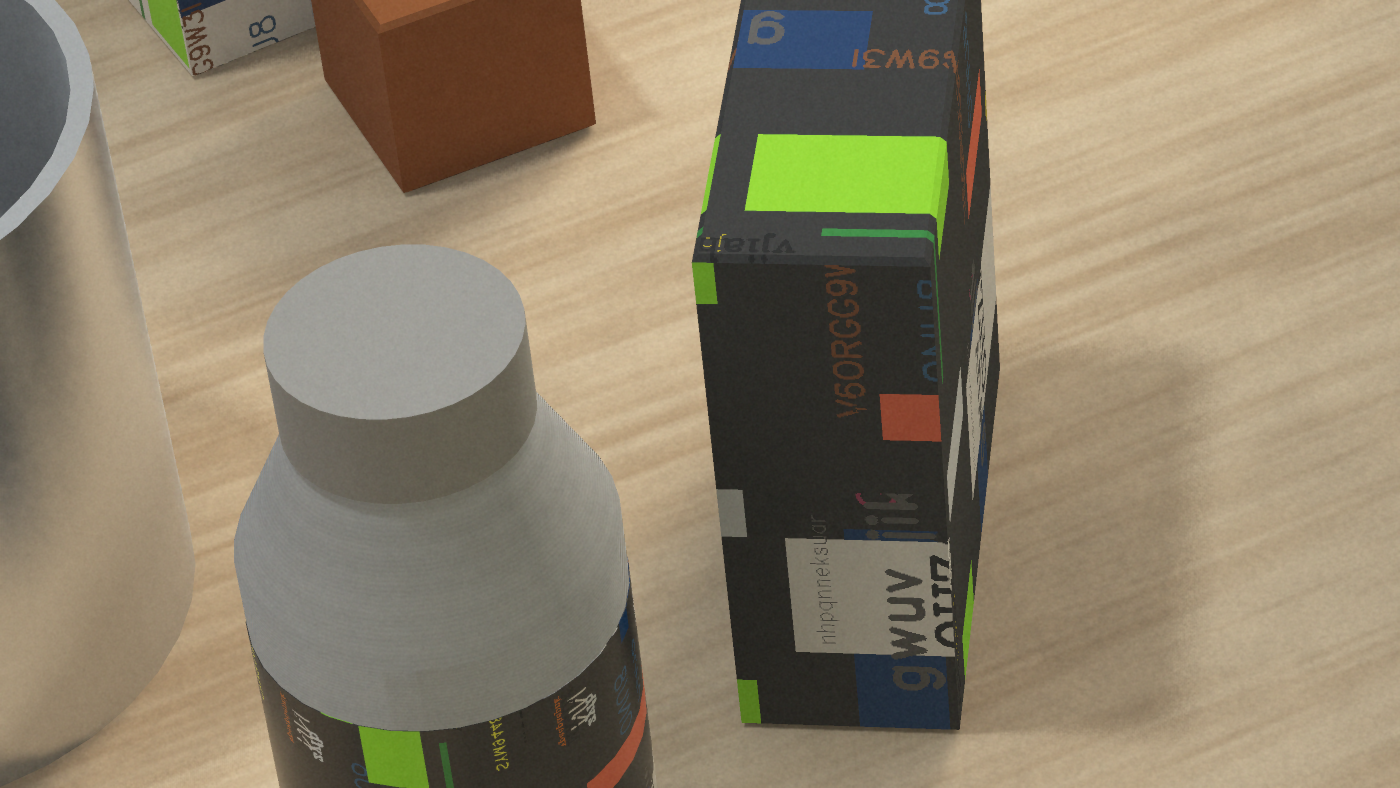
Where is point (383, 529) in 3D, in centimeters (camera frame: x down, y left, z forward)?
(1.5, 3.6, 53.4)

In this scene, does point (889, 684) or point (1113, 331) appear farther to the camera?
point (1113, 331)

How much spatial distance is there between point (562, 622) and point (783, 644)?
0.08 m

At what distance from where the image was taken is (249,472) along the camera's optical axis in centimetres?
67.2

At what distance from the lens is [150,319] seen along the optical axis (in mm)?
698

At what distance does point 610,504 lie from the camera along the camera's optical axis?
55.3cm

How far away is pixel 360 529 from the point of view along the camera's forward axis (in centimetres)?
53.5

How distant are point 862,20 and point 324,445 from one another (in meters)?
0.11

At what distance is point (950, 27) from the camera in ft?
1.97

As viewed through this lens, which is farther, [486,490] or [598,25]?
[598,25]

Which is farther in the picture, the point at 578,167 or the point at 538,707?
the point at 578,167

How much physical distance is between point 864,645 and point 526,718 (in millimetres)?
78

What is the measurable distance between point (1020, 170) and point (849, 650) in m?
0.12

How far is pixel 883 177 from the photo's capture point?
0.58m

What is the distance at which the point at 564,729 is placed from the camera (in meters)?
0.55

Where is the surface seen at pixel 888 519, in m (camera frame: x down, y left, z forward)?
(0.016, -0.024, 0.597)

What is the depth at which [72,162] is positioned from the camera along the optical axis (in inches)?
23.25

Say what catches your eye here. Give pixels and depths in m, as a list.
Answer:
- box (850, 355): 0.579 m
